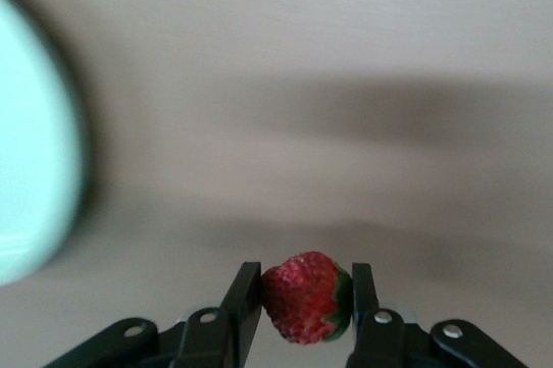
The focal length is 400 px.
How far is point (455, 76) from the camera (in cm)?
18.2
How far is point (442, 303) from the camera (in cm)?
21.2
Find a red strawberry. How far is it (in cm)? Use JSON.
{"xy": [307, 290], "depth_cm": 14.3}
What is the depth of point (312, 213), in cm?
21.3
